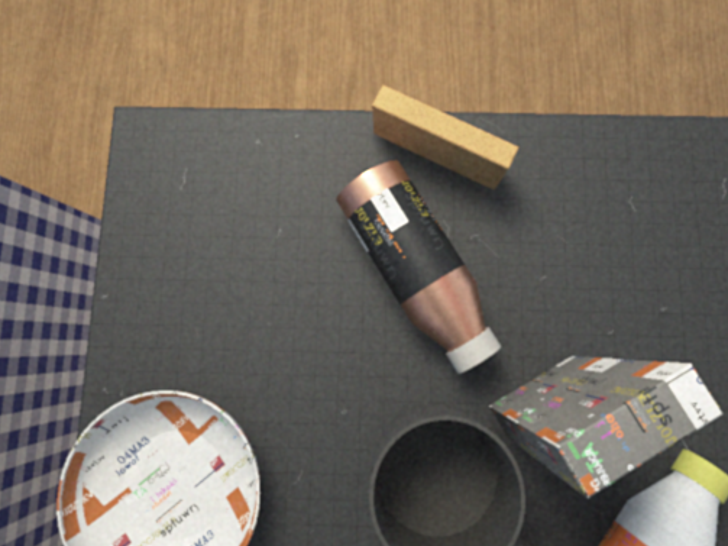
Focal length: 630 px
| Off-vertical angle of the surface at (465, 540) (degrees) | 0 |
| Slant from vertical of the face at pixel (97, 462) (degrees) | 51 |
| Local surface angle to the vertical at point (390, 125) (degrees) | 0 |
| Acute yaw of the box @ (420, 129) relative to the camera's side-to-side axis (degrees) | 27 |
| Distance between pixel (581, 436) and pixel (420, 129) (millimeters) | 200 |
